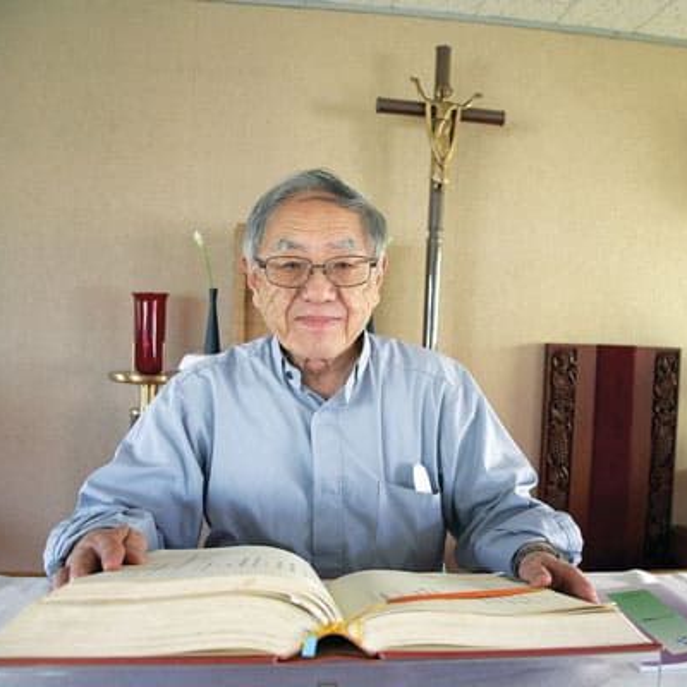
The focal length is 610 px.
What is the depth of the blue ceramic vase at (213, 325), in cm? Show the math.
Edges: (211, 287), (211, 355)
Actual span ≈ 27.6 cm
Span in pixels = 355 - 287 = 68 px
Distance = focal length × actual span / span in pixels = 610 × 27.6 / 68 = 247.6 cm
